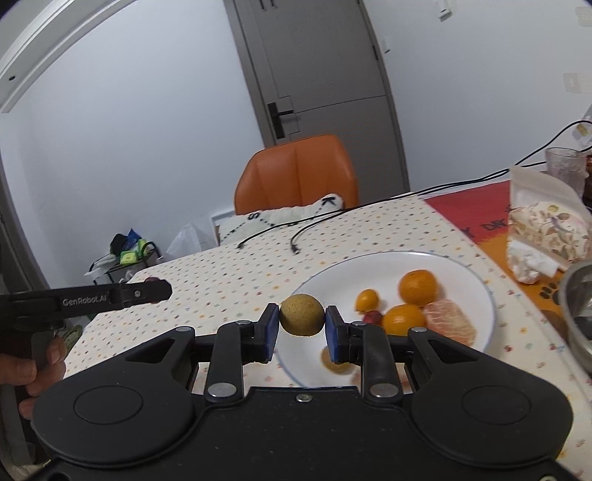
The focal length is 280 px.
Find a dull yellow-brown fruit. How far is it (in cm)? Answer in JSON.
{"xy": [300, 311], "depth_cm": 13.1}
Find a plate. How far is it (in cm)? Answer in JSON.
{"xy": [337, 284], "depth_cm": 31.8}
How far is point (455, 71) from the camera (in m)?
0.831
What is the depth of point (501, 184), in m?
0.516
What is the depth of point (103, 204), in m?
1.718
